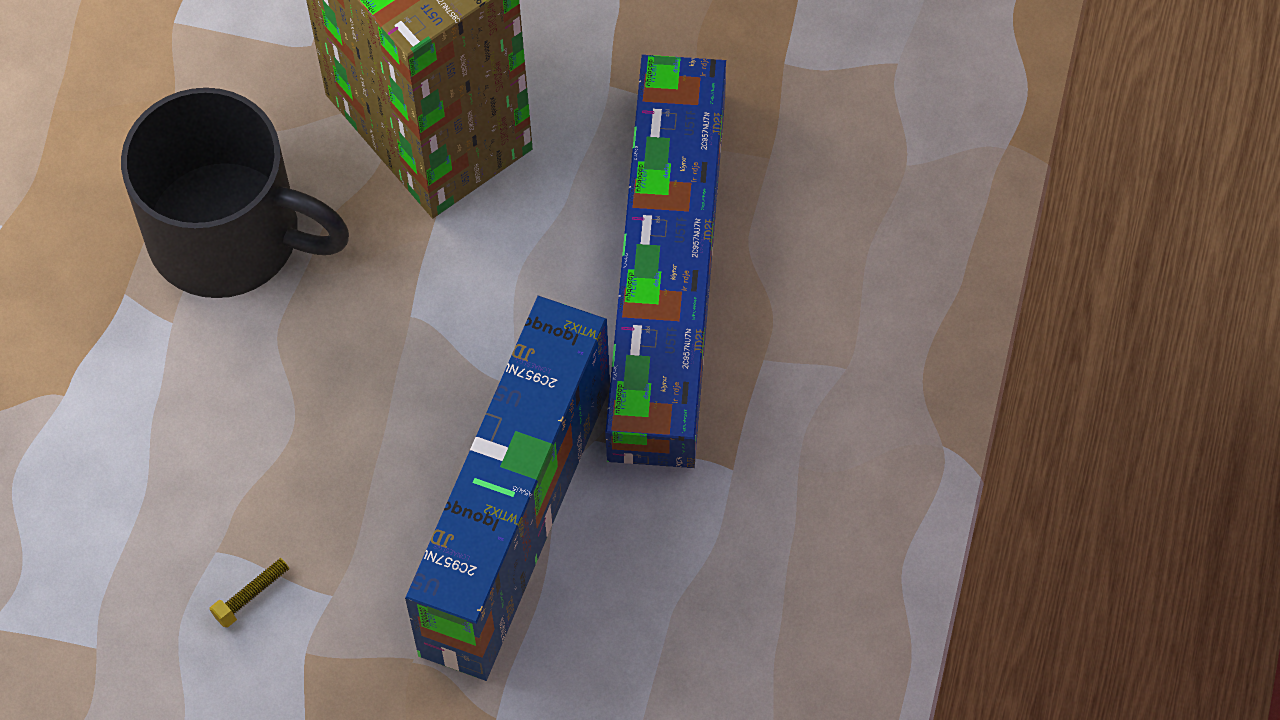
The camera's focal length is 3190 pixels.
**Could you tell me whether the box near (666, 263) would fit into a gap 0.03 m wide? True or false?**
false

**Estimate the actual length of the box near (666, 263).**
0.22 m

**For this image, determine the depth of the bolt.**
1.58 m

